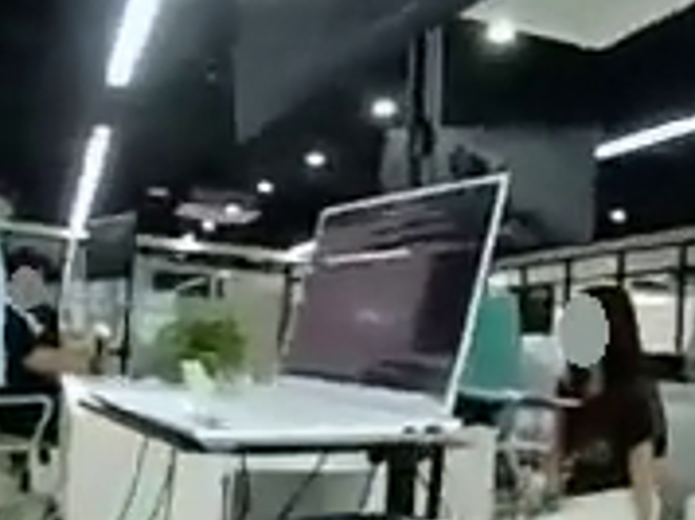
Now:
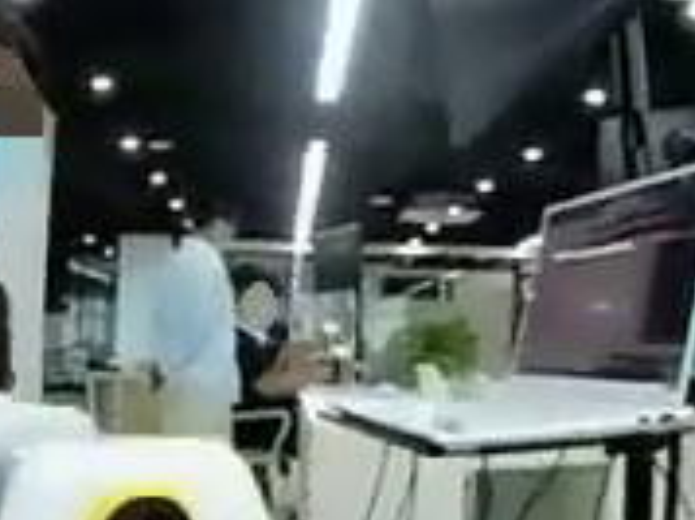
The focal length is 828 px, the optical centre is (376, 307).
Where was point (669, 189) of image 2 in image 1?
[452, 199]
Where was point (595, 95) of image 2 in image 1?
[385, 106]
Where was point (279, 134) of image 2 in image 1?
[67, 116]
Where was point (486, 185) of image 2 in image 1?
[266, 187]
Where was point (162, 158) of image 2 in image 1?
out of view
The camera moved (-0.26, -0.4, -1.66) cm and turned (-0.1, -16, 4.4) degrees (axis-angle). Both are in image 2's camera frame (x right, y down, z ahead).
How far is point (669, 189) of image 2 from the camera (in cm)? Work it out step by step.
In image 1: (452, 199)
Lens distortion: too large to triangulate
Depth ≈ 79.4 cm
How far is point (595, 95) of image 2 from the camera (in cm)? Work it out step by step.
In image 1: (385, 106)
Lens distortion: too large to triangulate
Depth ≈ 500.6 cm
